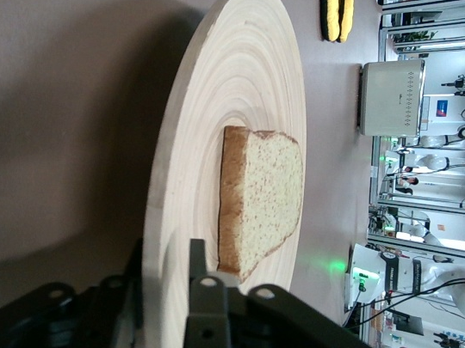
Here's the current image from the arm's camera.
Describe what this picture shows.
A sideways view from by a black gripper shows a slice of bread on a round wooden board on a table, with a pale boxy appliance, a yellow and black item and robot arms in the background.

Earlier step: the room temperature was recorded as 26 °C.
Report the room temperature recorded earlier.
26 °C

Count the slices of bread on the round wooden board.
One slice

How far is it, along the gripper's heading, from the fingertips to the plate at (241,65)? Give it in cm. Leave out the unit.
7.9

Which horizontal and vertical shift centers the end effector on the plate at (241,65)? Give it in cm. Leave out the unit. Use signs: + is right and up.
4.5, 11.2

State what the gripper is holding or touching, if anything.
The gripper doesn't appear to be holding anything.

